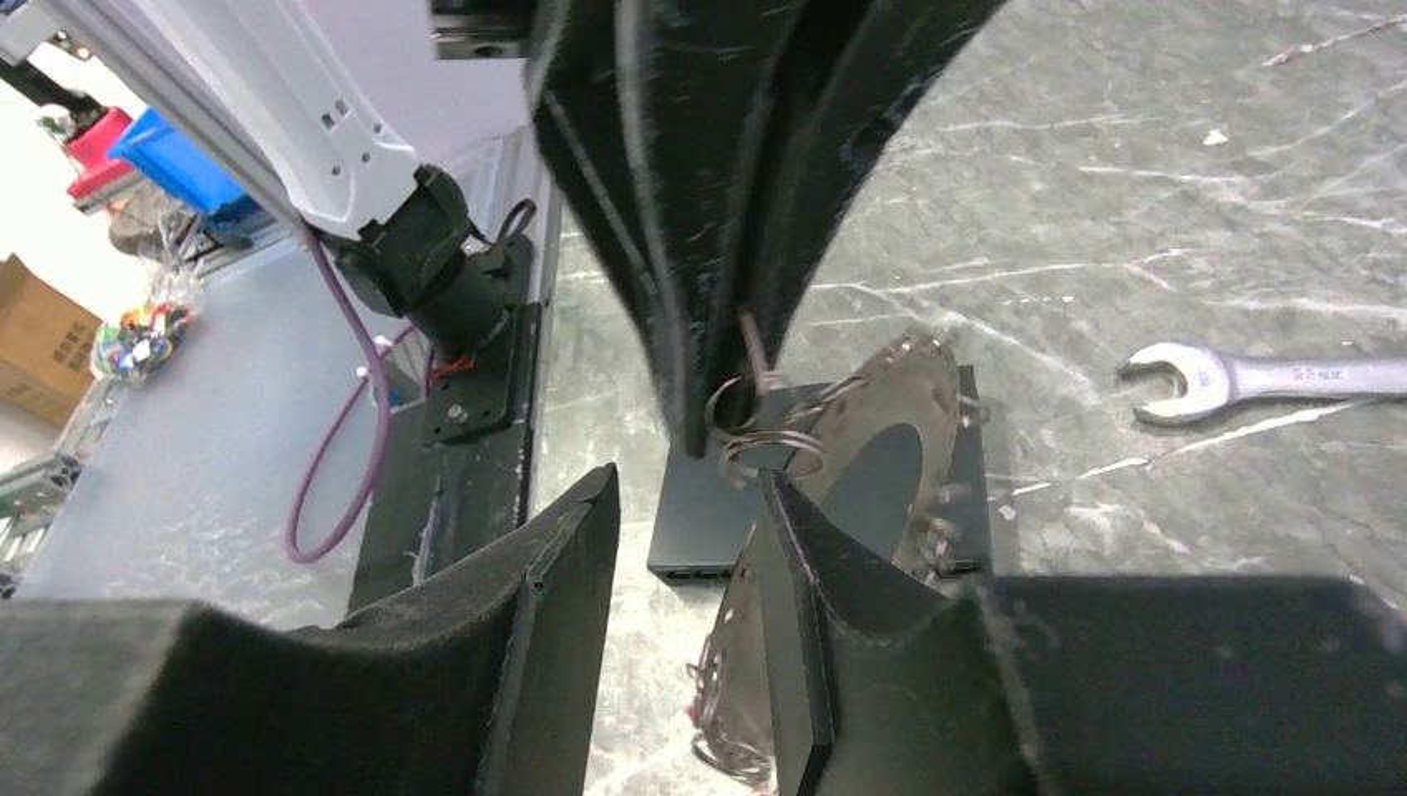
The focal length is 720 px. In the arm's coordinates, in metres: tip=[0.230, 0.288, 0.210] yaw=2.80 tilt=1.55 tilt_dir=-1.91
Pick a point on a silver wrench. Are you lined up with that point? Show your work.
Silver wrench: pixel (1261, 378)
Spot straight below the gripper: (877, 726)
Error right in the image ≈ 0.188 m
Error up in the image ≈ 0.122 m
Image right, in the arm's axes = (cos(yaw), sin(yaw)) = (cos(2.80), sin(2.80)) = (-0.942, 0.335)
Image up, in the arm's axes = (-sin(yaw), cos(yaw)) = (-0.335, -0.942)
Move = error right × image right + error up × image up = 0.188 × (-0.942, 0.335) + 0.122 × (-0.335, -0.942) = (-0.218, -0.052) m
Target = tip + move = (0.230, 0.288) + (-0.218, -0.052) = (0.012, 0.236) m
Distance to move = √((-0.218)² + (-0.052)²) = 0.224 m
Lined up (within 0.02 m)? 0.224 ≥ 0.02, so no
